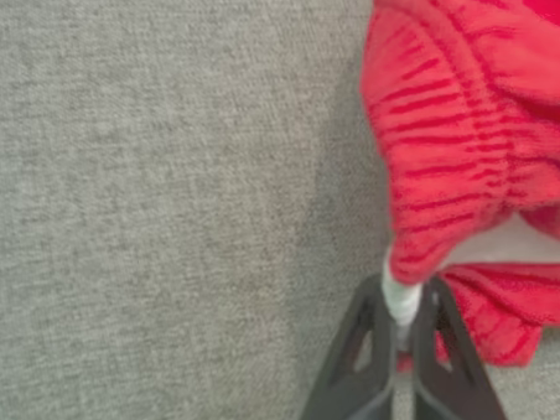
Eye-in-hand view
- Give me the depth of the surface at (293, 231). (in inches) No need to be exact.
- 5 inches
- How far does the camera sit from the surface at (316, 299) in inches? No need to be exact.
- 5 inches
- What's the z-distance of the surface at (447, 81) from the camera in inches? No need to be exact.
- 4 inches
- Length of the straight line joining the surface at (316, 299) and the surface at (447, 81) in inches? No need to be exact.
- 2 inches
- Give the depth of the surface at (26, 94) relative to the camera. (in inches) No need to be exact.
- 5 inches
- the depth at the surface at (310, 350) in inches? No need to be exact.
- 5 inches
